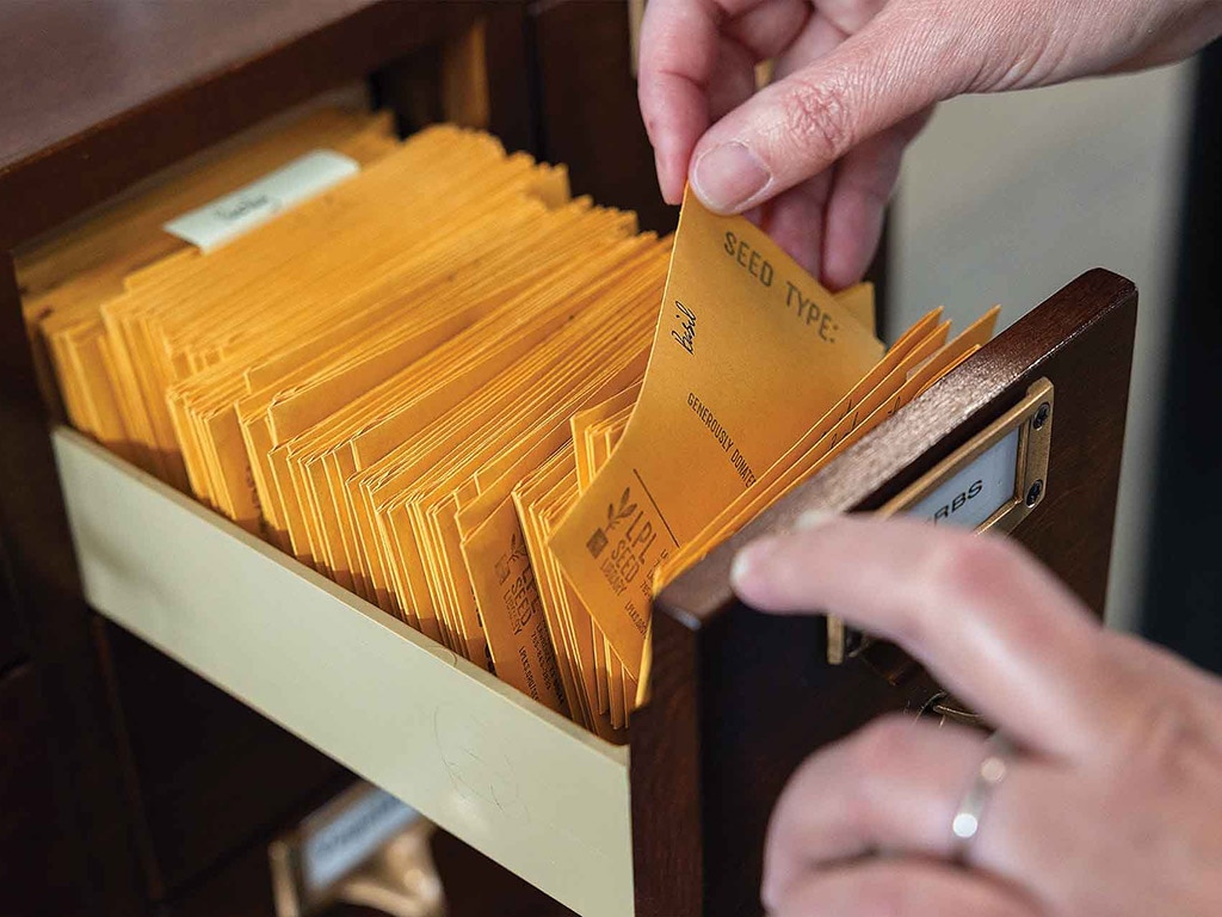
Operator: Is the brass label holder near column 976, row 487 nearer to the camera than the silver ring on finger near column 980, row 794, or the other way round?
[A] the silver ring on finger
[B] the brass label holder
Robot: A
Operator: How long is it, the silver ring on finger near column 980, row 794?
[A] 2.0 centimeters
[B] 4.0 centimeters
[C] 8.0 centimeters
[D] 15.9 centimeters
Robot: A
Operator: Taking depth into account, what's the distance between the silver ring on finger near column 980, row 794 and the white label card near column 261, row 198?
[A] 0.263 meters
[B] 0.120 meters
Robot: A
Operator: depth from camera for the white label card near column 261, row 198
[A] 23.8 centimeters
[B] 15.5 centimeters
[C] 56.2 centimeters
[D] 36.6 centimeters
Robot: C
